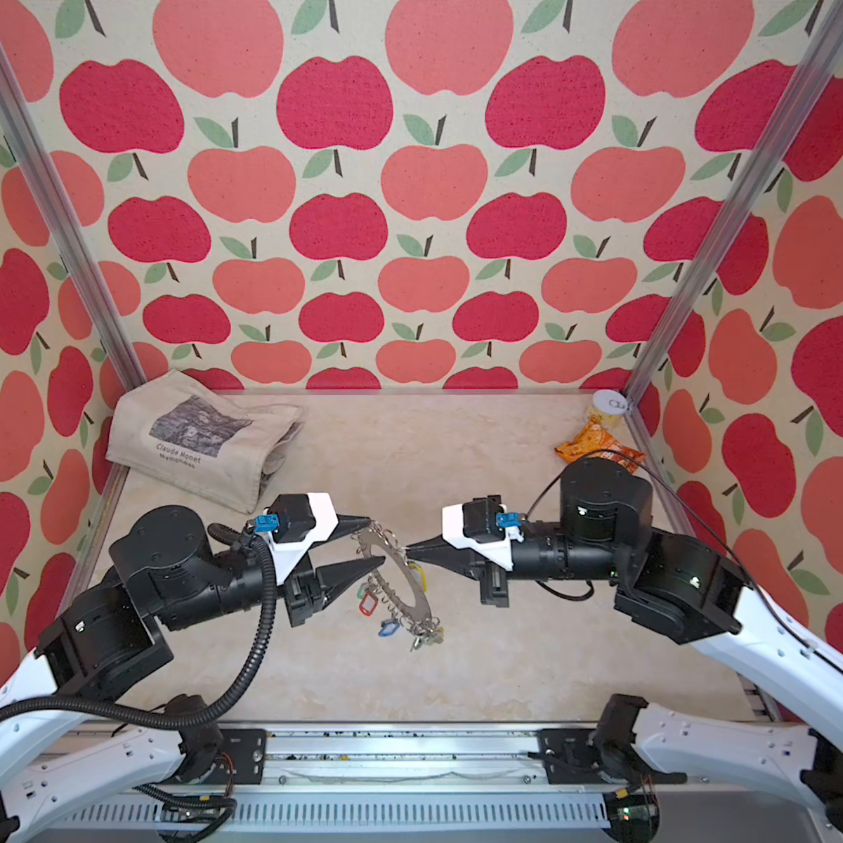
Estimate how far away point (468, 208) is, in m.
0.961
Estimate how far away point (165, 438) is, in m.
1.056
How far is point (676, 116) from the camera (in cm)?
83.6
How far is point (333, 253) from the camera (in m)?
1.019
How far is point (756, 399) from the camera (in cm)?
87.1
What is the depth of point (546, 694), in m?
0.811
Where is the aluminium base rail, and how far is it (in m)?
(444, 780), 0.736 m
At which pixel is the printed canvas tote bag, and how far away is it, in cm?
(177, 430), 106.1 cm
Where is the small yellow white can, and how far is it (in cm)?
(608, 404), 113.7 cm
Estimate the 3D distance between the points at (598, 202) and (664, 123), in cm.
14.3
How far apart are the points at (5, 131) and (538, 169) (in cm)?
87.8
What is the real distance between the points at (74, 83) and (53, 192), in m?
0.181
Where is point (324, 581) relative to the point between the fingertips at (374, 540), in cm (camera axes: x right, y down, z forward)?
-4.6, 2.4, -6.3
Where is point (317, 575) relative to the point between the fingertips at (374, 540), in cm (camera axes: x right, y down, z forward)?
-5.1, 1.9, -6.2
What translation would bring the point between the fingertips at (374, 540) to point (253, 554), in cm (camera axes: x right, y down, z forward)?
-11.1, 0.3, -4.9
